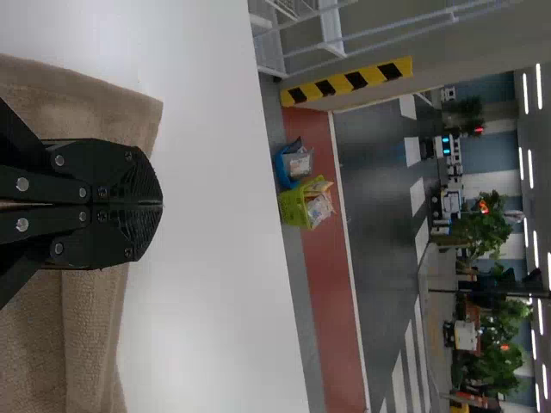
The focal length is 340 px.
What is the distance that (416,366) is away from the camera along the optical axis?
17.732 feet

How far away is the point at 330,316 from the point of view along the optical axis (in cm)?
260.9

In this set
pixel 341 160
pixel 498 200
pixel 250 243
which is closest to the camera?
pixel 250 243

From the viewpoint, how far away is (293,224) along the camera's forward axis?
2027 millimetres

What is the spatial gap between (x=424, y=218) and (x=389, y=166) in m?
3.336

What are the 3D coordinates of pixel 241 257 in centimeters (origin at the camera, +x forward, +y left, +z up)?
(37.8, 3.7, -6.1)

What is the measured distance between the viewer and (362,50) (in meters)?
1.779

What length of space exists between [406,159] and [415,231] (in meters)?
1.354

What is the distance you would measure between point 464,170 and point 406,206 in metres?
9.387

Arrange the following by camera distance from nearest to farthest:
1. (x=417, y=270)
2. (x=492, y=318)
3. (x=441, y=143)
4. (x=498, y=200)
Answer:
(x=417, y=270) < (x=441, y=143) < (x=498, y=200) < (x=492, y=318)

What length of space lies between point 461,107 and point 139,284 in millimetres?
14825

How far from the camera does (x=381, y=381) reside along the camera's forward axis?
12.171 ft

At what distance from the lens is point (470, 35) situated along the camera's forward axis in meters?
1.596

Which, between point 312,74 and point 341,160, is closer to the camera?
point 312,74

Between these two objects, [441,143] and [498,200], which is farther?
[498,200]

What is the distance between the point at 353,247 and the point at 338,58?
1.845 metres

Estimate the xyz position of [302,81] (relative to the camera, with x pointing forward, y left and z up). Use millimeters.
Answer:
(2056, -169, 743)

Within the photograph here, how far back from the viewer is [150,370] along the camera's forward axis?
271mm

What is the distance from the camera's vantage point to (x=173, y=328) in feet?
0.961

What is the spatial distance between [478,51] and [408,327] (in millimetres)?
4554

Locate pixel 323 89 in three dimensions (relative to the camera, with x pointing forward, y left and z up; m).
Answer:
(2.021, -0.289, 0.684)

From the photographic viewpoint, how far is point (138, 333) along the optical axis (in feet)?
0.866

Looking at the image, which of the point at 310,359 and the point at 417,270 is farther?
the point at 417,270
